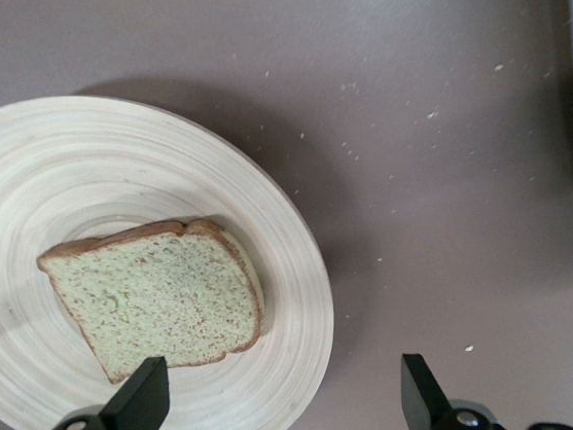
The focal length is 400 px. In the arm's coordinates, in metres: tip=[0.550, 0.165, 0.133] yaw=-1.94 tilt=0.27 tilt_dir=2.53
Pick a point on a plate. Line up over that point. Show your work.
Plate: at (76, 167)
Where the gripper would land: (302, 254)
Error right in the picture ≈ -0.148 m
Error up in the picture ≈ 0.052 m
Picture right, in the arm's axes = (cos(yaw), sin(yaw)) = (cos(-1.94), sin(-1.94)) = (-0.361, -0.933)
Picture up, in the arm's axes = (-sin(yaw), cos(yaw)) = (0.933, -0.361)
Move = error right · picture right + error up · picture up = -0.148 · (-0.361, -0.933) + 0.052 · (0.933, -0.361) = (0.102, 0.119) m
Target = tip + move = (0.550, 0.165) + (0.102, 0.119) = (0.652, 0.284) m
Distance to move = √(0.102² + 0.119²) = 0.157 m
Lined up before the move (within 0.02 m)? 0.157 ≥ 0.02, so no
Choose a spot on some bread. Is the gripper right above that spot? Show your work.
Bread: at (170, 288)
Where the gripper would land: (302, 254)
Error right in the picture ≈ -0.093 m
Error up in the picture ≈ -0.032 m
Picture right, in the arm's axes = (cos(yaw), sin(yaw)) = (cos(-1.94), sin(-1.94)) = (-0.361, -0.933)
Picture up, in the arm's axes = (-sin(yaw), cos(yaw)) = (0.933, -0.361)
Move = error right · picture right + error up · picture up = -0.093 · (-0.361, -0.933) + (-0.032) · (0.933, -0.361) = (0.004, 0.098) m
Target = tip + move = (0.550, 0.165) + (0.004, 0.098) = (0.554, 0.263) m
Distance to move = √(0.004² + 0.098²) = 0.098 m
Lined up (within 0.02 m)? 0.098 ≥ 0.02, so no
